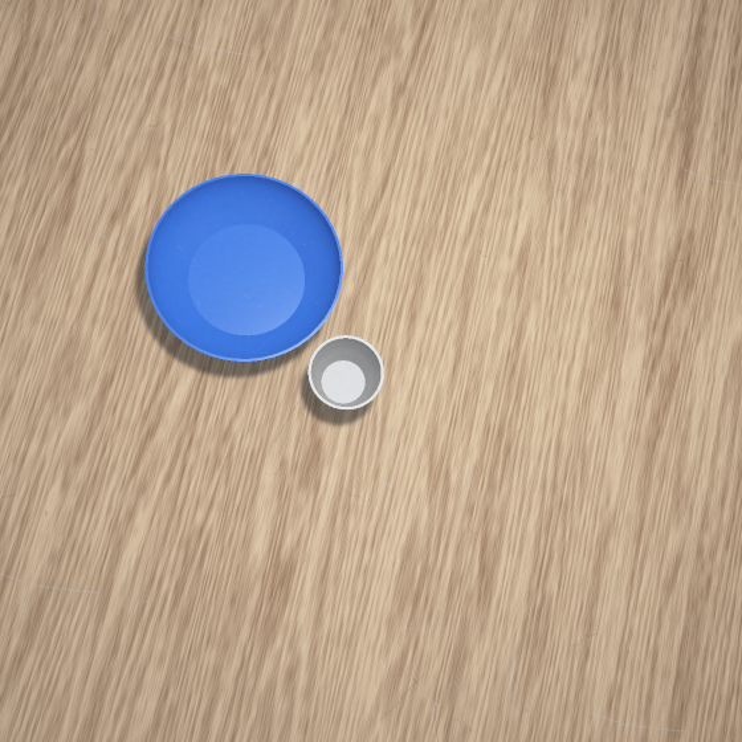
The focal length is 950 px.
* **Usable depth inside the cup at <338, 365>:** 3.1 cm
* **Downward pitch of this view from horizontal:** 77°
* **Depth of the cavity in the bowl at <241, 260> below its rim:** 2.9 cm
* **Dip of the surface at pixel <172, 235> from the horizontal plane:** 51°
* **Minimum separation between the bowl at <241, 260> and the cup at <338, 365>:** 0.8 cm
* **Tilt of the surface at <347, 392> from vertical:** 89°
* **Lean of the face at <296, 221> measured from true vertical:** 46°
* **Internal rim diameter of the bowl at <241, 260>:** 12.1 cm
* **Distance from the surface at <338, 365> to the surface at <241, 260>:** 9.5 cm
